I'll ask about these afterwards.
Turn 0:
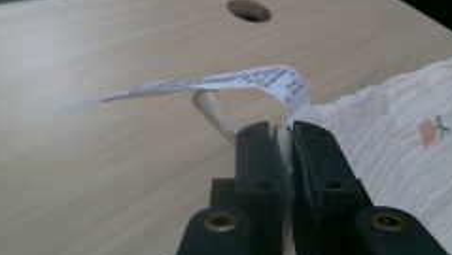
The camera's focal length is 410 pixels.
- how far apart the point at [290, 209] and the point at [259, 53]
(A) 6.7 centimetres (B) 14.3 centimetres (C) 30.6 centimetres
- (C) 30.6 centimetres
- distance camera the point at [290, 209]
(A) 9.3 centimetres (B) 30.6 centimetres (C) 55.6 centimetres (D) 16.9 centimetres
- (A) 9.3 centimetres
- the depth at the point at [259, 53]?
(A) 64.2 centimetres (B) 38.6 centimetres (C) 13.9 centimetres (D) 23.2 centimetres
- (B) 38.6 centimetres
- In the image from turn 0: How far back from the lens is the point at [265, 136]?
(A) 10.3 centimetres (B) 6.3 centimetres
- (A) 10.3 centimetres
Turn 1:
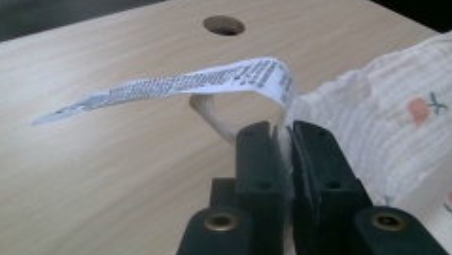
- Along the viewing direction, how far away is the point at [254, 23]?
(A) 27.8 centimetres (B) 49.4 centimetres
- (B) 49.4 centimetres
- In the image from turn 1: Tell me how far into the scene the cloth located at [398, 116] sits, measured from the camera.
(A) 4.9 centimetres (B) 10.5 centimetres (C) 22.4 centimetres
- (C) 22.4 centimetres
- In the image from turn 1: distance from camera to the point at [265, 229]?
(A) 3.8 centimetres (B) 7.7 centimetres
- (B) 7.7 centimetres
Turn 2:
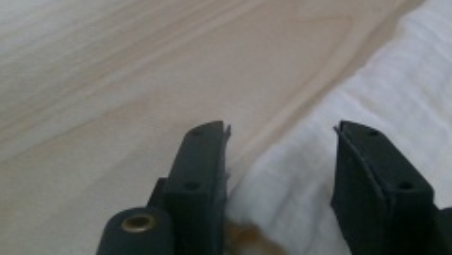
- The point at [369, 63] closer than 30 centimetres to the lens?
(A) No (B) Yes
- (B) Yes
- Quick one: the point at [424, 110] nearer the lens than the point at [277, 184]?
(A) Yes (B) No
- (B) No
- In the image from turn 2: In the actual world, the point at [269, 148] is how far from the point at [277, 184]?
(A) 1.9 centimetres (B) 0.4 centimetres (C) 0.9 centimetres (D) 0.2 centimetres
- (A) 1.9 centimetres
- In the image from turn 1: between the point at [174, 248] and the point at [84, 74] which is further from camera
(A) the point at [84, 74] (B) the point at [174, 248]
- (A) the point at [84, 74]
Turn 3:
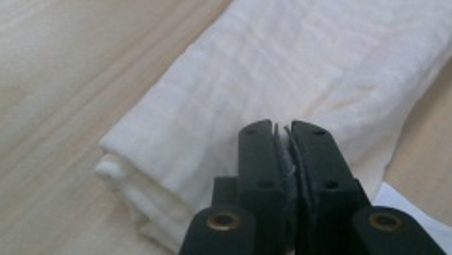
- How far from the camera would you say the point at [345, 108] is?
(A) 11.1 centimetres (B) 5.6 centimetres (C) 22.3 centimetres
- (A) 11.1 centimetres
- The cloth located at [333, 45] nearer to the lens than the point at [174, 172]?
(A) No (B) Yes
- (A) No
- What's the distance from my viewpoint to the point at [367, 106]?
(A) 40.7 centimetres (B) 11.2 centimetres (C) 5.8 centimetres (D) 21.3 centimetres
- (B) 11.2 centimetres
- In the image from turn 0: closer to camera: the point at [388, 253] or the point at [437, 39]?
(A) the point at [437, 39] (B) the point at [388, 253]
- (B) the point at [388, 253]
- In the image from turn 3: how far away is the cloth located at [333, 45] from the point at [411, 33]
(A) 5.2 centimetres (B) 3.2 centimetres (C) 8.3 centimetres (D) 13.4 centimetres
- (B) 3.2 centimetres
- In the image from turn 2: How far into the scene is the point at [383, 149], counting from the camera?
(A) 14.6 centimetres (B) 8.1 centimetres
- (B) 8.1 centimetres
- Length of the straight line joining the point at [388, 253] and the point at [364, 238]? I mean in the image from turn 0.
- 0.5 centimetres.
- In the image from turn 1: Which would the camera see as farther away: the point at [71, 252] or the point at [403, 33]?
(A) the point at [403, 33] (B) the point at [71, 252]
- (A) the point at [403, 33]
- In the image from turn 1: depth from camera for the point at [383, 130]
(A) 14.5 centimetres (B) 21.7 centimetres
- (B) 21.7 centimetres
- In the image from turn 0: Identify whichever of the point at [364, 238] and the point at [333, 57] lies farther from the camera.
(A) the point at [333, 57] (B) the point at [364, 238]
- (A) the point at [333, 57]
